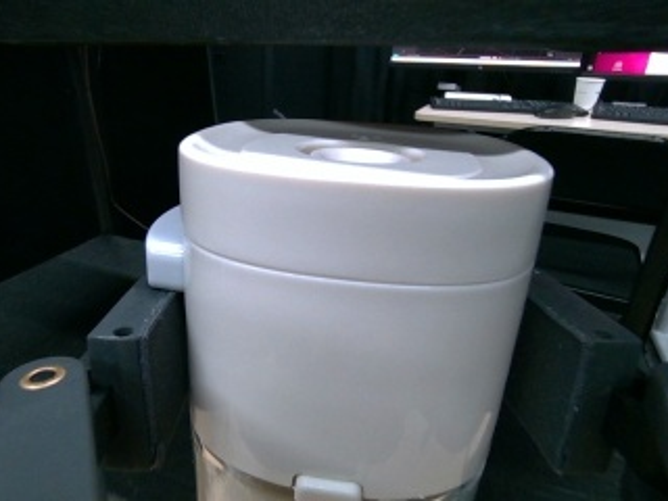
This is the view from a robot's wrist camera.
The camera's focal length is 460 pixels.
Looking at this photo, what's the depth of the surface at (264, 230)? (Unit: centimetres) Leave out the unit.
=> 6
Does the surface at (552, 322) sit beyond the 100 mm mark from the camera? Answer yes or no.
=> no
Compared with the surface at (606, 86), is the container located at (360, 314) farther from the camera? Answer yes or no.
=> no
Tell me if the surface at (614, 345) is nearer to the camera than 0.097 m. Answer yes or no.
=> yes
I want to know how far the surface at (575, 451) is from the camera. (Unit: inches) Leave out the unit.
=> 3
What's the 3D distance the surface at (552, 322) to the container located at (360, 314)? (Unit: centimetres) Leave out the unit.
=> 4
